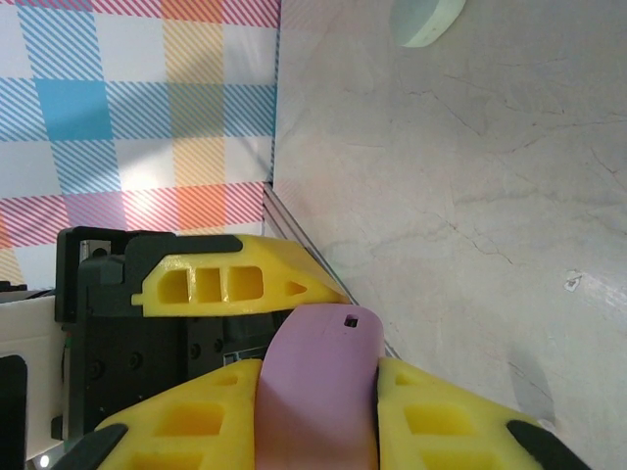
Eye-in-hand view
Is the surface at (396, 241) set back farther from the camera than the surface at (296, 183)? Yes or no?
No

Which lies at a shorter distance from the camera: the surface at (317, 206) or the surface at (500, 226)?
The surface at (500, 226) is closer.

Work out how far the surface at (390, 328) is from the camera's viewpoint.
Approximately 37.3 cm.

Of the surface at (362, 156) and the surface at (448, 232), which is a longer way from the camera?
The surface at (362, 156), it's more distant.

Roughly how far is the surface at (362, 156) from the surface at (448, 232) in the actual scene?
About 13.6 cm apart.

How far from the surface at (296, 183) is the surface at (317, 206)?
Best guess: 8.0 cm.

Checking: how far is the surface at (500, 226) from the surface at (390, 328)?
Approximately 16.8 cm.

